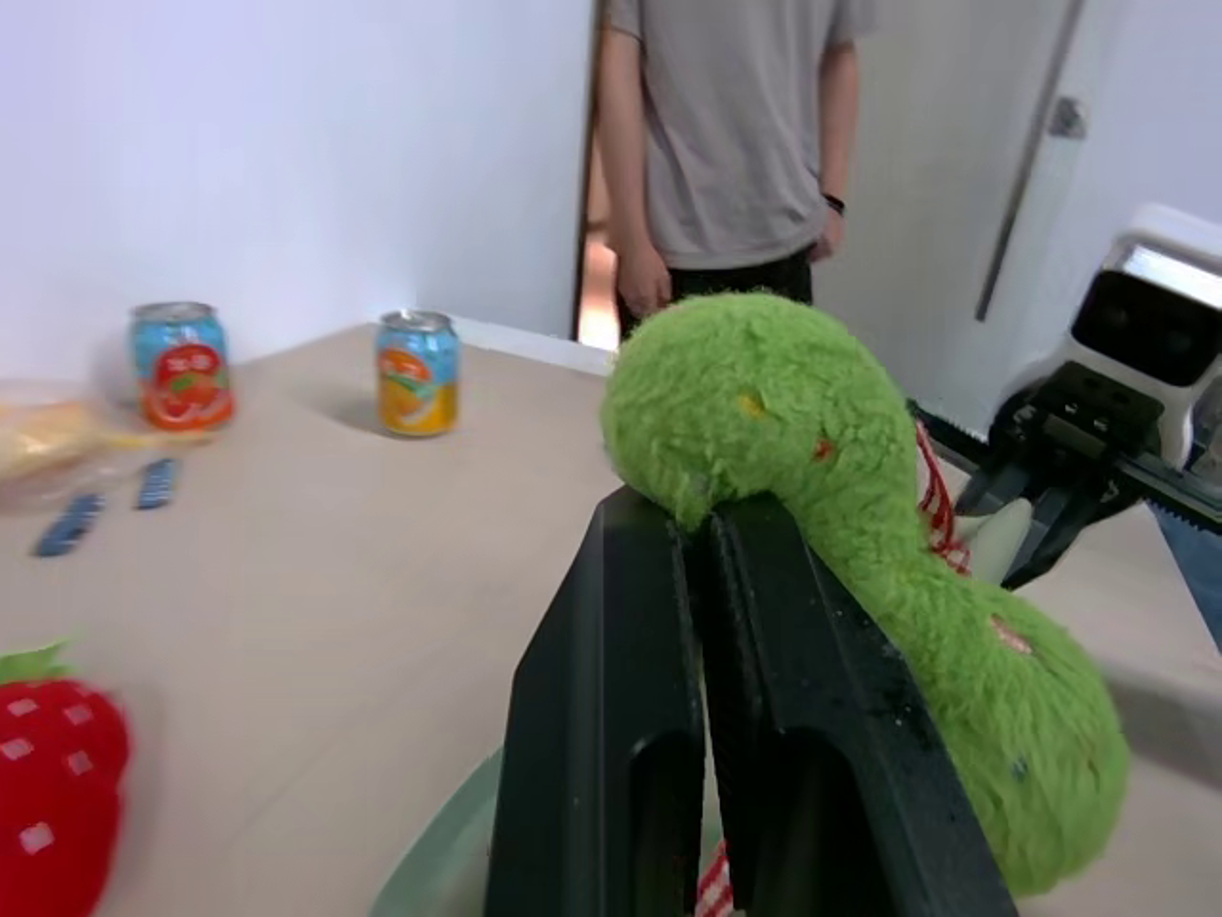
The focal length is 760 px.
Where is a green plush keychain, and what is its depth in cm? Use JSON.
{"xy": [739, 396], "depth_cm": 8.7}
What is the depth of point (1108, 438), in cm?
24.3
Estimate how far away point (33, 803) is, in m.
0.230
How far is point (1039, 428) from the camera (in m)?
0.252
